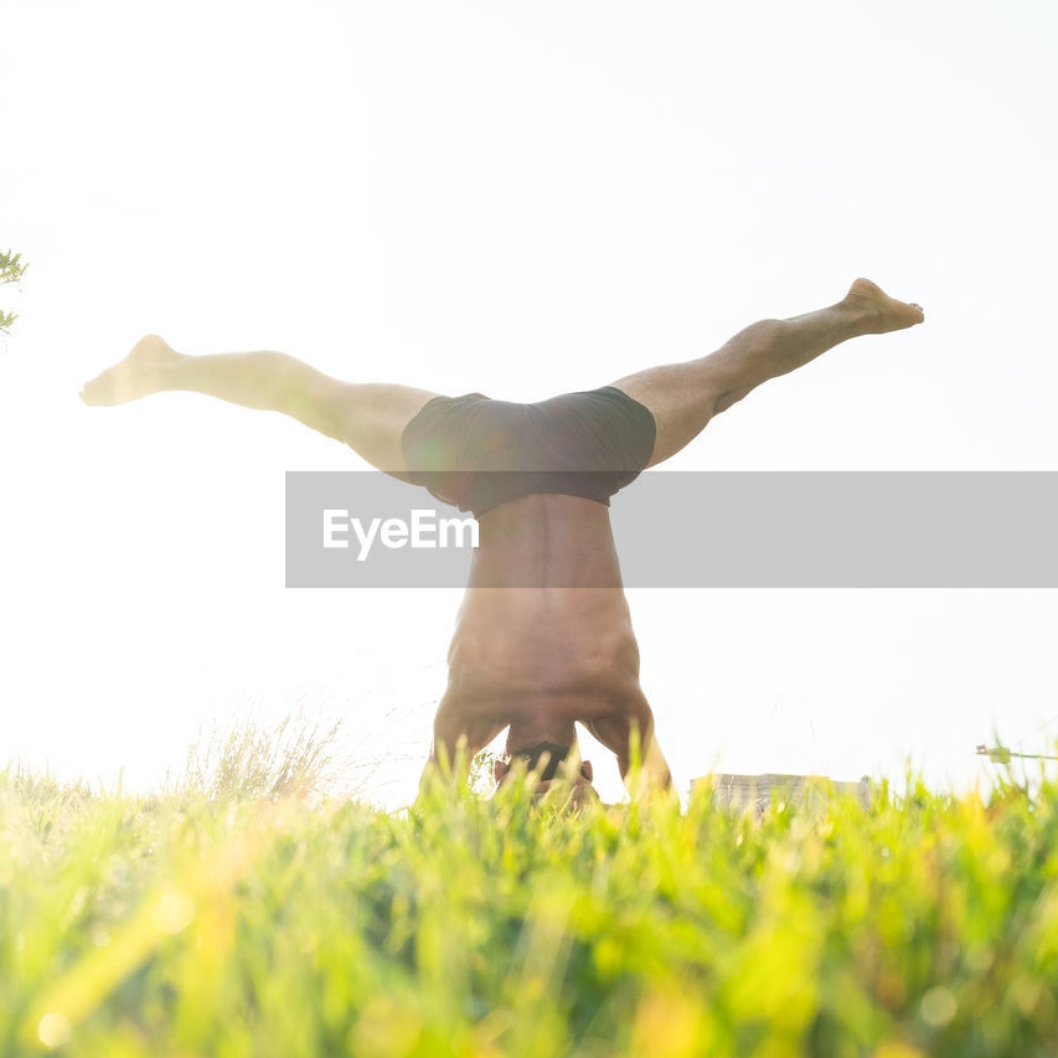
<question>How far back from the lens is the shirtless man @ 527,515? I need it in centimeters.</question>
<answer>286cm</answer>
<question>The shirtless man @ 527,515 length? I need it in centimeters.</question>
<answer>172cm</answer>
